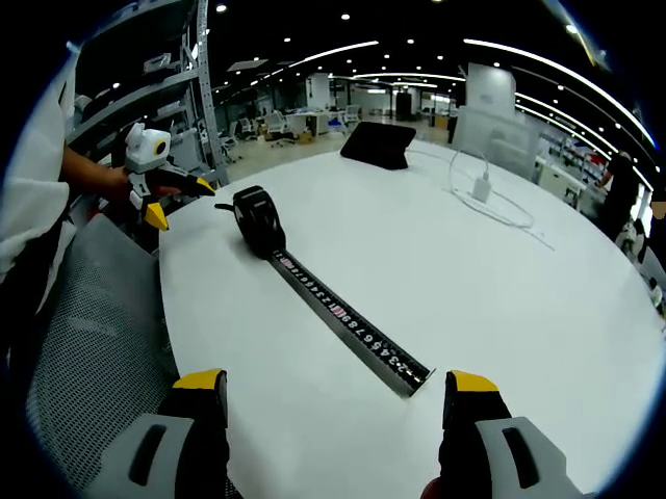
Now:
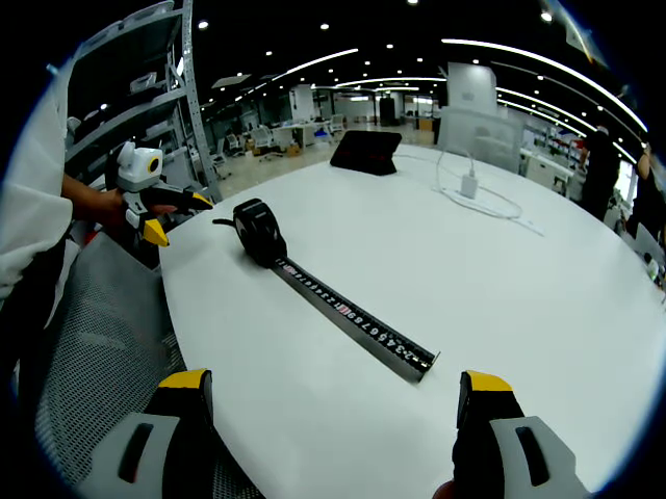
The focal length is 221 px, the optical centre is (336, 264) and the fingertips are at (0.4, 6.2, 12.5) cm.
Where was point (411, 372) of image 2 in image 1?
[403, 386]
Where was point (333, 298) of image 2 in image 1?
[328, 298]
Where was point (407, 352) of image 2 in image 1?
[401, 365]
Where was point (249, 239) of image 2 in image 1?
[247, 228]
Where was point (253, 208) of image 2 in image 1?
[253, 196]
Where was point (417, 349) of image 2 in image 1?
[411, 362]
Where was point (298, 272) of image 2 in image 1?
[294, 267]
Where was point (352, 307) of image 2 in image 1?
[347, 309]
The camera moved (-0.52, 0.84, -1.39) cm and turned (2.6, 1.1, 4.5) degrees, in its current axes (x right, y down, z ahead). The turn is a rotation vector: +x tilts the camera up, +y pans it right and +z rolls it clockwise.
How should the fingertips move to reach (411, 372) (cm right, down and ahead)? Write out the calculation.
Match in image 1: (403, 386)
Lens distortion: too large to triangulate
Depth ≈ 16.4 cm
Right of the camera ≈ 6.4 cm
Down from the camera ≈ 9.2 cm
From the fingertips = (right, down, depth) - fingertips = (6.4, 9.2, 16.4) - (0.4, 6.2, 12.5) = (6.0, 3.0, 3.9) cm
Between the fingers? no
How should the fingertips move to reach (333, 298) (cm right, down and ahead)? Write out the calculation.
Match in image 1: (328, 298)
Lens distortion: small
Without the rotation = (328, 298) rotated by (-2.6, -1.1, -4.5) degrees = (327, 309)
Parallax in y = 309 - 298 = 11 px
Pixels from centre = 309 - 264 = 45 px
Depth = (focal length * move down - pixels from centre * move ahead) / parallax = (221 * 0.84 - 45 * (-1.39)) / 11 = (185.64 - (-62.55)) / 11 = 248.19 / 11 = 22.6 cm
Right of the camera = (x - centre x) * depth / focal length = (333 - 336) * 22.6 / 221 = -0.3 cm
Down from the camera = (y - centre y) * depth / focal length = (298 - 264) * 22.6 / 221 = 3.5 cm
From the fingertips = (right, down, depth) - fingertips = (-0.3, 3.5, 22.6) - (0.4, 6.2, 12.5) = (-0.7, -2.7, 10.1) cm
Between the fingers? no
